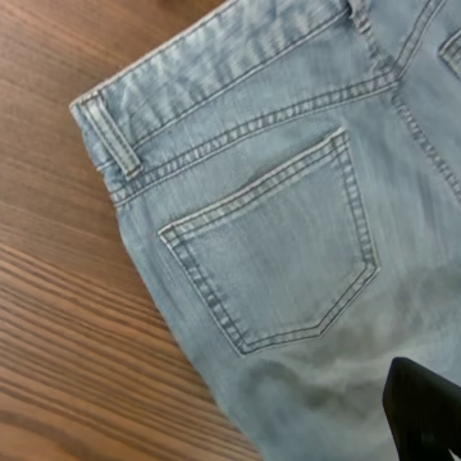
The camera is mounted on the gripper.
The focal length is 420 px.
Whether the back pocket at [273, 250] is to the gripper's right. True or false?
true

How far is the back pocket at [273, 250] beyond where the jaws currently end, along the gripper axis? Measure in millimetres. Just the number.
179

